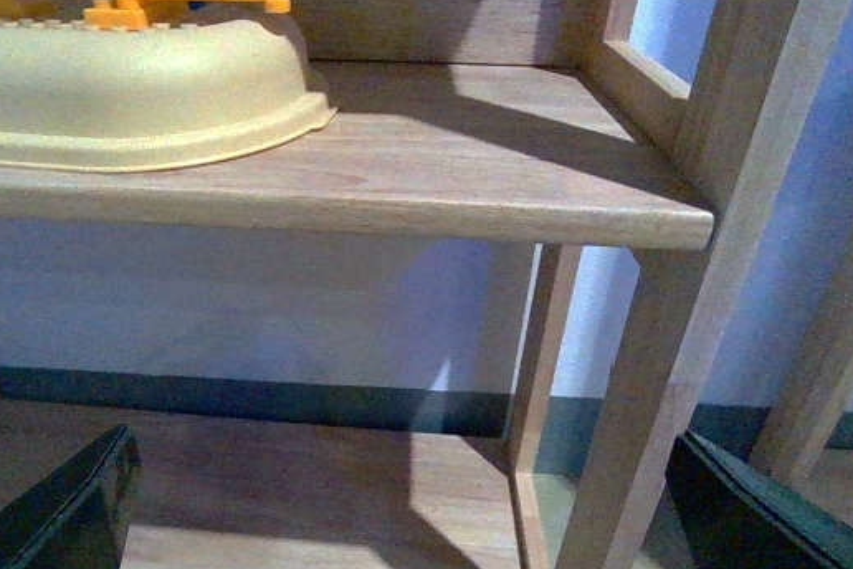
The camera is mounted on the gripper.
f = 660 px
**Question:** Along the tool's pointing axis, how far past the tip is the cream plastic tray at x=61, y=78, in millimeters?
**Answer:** 219 mm

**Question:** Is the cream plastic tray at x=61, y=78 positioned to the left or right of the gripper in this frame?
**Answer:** left

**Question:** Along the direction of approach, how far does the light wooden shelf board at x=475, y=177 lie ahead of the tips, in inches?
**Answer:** 8.1 in

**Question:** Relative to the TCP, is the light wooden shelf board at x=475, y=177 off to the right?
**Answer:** yes

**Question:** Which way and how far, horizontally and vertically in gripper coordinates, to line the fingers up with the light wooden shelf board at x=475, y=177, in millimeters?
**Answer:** right by 51 mm; down by 23 mm

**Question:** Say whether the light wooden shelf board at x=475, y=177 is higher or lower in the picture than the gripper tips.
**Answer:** higher

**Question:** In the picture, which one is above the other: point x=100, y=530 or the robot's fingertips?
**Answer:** the robot's fingertips

